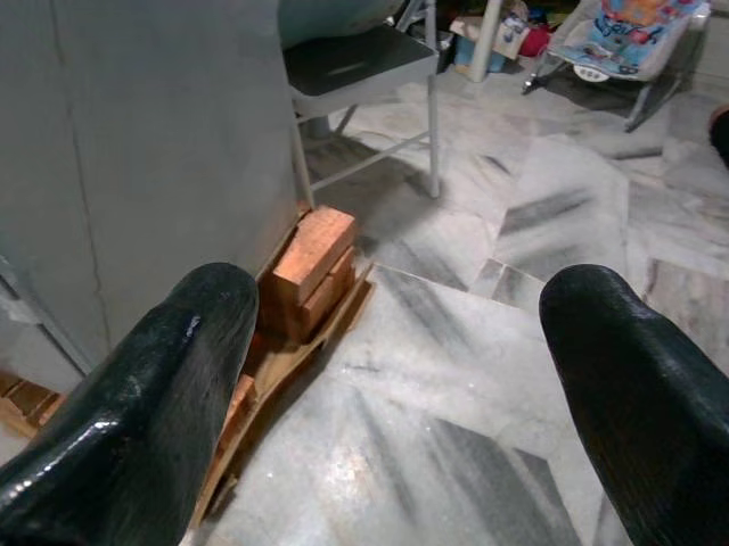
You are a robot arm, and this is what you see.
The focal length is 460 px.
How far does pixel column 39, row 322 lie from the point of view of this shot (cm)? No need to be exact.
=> Approximately 42 centimetres.
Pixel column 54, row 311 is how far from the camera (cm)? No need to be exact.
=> 40 centimetres, roughly.
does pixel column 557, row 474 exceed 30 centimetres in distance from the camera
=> yep
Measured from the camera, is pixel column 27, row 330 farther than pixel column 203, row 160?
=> nope
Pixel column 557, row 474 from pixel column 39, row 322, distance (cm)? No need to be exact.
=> Close to 79 centimetres.
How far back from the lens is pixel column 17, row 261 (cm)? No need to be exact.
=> That's 36 centimetres.
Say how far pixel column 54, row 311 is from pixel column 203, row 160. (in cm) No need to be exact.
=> Straight line: 22 centimetres.
